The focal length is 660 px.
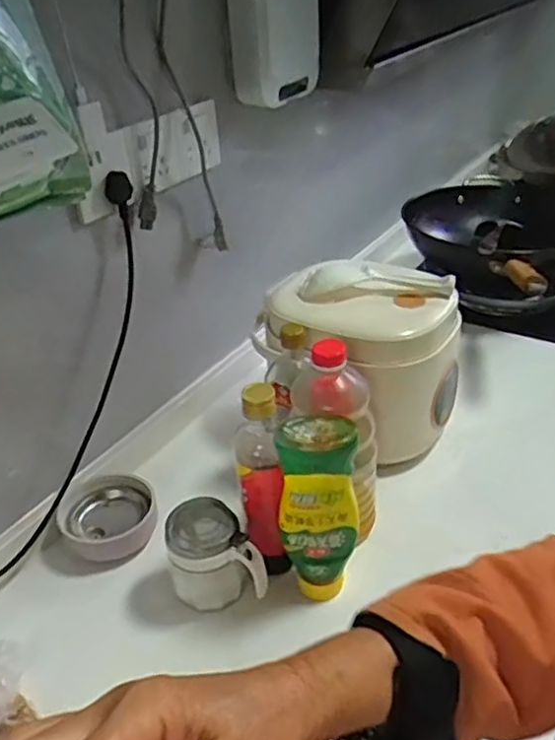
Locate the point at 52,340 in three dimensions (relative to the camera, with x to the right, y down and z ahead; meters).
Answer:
(-0.278, -0.037, 0.816)

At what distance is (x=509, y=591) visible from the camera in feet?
1.103

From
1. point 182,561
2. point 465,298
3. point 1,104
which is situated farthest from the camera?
point 465,298

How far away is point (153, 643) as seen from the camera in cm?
71.5

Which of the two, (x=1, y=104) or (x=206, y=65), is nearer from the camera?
(x=1, y=104)

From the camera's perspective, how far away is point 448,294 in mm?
864

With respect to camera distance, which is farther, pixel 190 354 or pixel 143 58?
pixel 190 354

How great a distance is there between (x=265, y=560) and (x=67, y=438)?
1.028ft

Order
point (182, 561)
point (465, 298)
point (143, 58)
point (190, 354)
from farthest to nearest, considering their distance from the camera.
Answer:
1. point (465, 298)
2. point (190, 354)
3. point (143, 58)
4. point (182, 561)

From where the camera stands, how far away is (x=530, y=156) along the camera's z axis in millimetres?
1443

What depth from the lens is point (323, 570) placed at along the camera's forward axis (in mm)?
718

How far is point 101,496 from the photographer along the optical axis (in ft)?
2.812

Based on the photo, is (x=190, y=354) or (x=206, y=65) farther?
(x=190, y=354)

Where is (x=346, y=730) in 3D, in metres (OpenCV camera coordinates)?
(0.031, 0.161, 0.294)

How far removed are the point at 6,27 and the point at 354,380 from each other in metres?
0.465

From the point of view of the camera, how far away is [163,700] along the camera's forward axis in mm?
250

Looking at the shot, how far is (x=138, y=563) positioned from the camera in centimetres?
78.5

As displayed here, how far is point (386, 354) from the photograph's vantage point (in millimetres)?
812

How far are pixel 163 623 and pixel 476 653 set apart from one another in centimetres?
49.8

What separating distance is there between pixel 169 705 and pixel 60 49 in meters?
0.646

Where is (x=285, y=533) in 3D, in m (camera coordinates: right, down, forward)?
(0.008, 0.172, 0.696)

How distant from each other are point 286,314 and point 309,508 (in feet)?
1.008

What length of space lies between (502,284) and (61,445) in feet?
2.559
